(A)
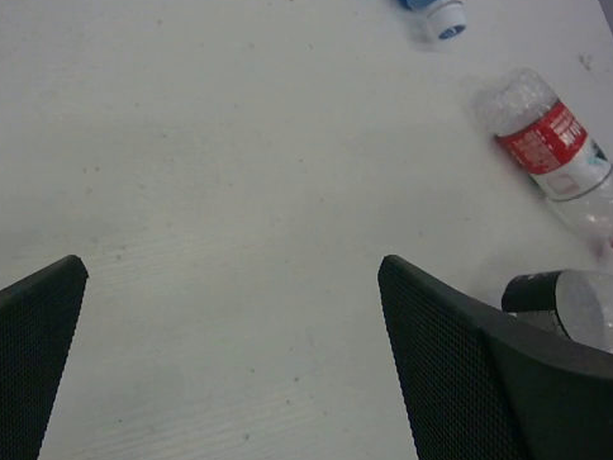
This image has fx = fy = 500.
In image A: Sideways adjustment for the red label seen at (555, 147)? That's 29.2 cm right.
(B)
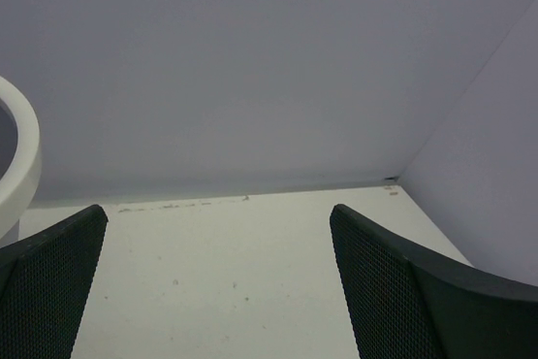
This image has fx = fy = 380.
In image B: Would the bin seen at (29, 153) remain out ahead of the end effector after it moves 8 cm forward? yes
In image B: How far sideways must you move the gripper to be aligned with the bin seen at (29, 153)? It's 13.4 cm left.
